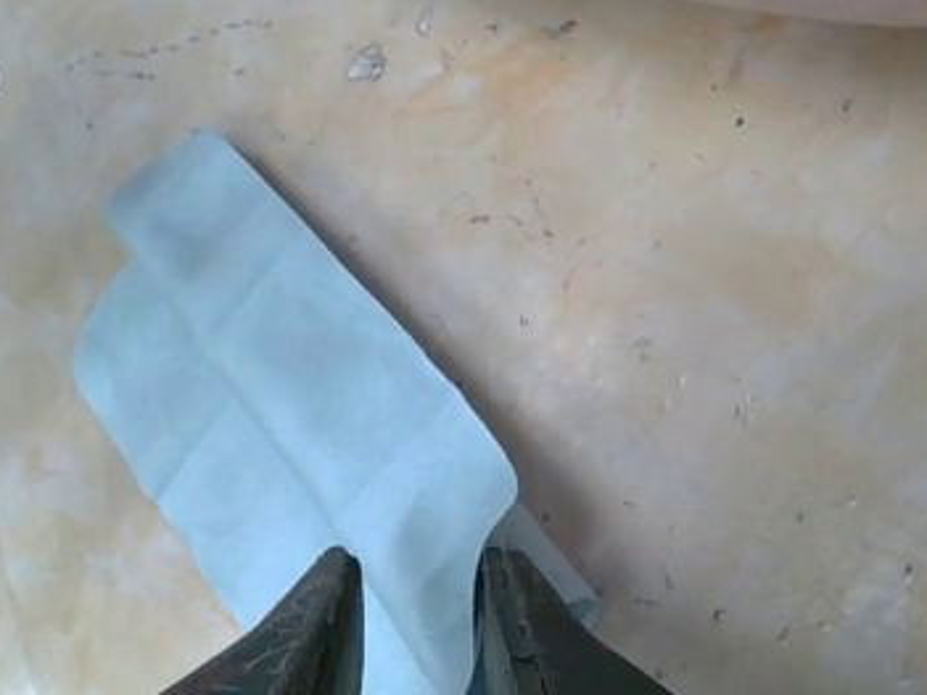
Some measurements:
The forward offset of the cloth @ (286,426) from the gripper's fingertips along the approach axis is 4.4 cm.
The side-to-side move that centers the gripper on the cloth @ (286,426) is 2.7 cm to the left.
